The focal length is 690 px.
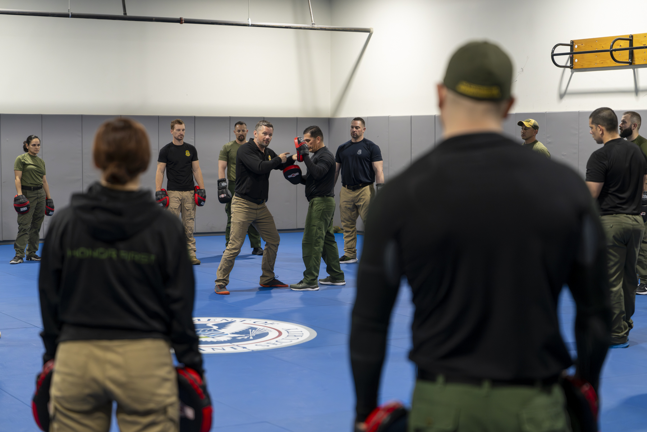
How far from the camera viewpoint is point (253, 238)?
1279 cm

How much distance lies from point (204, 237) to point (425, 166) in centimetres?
1429

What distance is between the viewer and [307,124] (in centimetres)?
1700

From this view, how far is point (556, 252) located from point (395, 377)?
3.75 meters

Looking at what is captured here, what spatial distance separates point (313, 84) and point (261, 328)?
1104 cm

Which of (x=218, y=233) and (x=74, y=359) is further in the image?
(x=218, y=233)

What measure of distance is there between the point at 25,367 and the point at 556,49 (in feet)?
33.4

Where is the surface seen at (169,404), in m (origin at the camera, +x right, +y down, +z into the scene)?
(-0.56, 0.68, 2.47)

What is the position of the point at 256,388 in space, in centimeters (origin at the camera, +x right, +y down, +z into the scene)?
(-49, 126, 502)

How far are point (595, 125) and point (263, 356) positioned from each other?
3.58 metres

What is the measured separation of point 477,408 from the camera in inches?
67.0

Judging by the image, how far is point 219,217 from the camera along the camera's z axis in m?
16.2

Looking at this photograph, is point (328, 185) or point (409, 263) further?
point (328, 185)

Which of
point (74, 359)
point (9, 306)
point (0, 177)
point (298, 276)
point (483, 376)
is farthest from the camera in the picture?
point (0, 177)

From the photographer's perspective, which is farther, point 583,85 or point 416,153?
point 416,153

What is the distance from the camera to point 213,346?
20.3ft

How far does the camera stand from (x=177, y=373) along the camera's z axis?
2.55 meters

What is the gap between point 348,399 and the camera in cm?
483

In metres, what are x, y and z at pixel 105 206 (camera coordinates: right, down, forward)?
(-0.78, -0.03, 2.47)

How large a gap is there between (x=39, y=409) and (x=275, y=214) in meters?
14.1

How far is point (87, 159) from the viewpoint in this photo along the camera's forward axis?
1475 cm

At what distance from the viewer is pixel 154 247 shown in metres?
2.47

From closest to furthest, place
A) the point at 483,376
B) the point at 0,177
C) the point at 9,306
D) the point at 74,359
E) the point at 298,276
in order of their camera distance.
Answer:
the point at 483,376 < the point at 74,359 < the point at 9,306 < the point at 298,276 < the point at 0,177
